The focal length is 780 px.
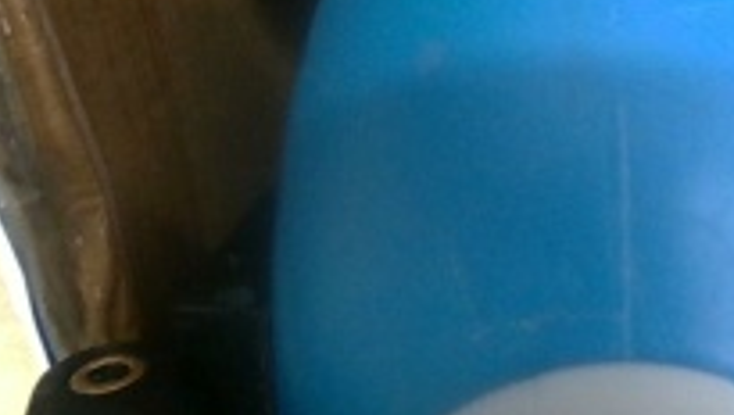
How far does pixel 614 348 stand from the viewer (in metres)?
0.061

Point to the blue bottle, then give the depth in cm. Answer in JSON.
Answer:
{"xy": [610, 184], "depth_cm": 6.1}

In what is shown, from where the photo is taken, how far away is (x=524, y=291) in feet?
0.208

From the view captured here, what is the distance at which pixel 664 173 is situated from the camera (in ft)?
0.199

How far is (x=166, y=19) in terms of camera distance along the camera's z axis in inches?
3.17

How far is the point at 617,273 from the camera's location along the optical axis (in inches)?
2.41

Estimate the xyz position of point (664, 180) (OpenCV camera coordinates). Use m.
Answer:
(0.024, -0.002, 0.061)

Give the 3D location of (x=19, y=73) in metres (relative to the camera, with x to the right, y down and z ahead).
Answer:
(-0.026, -0.010, 0.062)

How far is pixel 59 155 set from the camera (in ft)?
0.217

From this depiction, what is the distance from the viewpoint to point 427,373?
0.066 m

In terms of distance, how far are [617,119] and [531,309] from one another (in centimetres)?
1.7

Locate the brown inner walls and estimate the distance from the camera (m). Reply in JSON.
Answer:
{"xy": [159, 41], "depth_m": 0.076}

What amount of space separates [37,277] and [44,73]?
0.056 ft

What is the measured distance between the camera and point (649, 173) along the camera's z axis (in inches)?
2.40
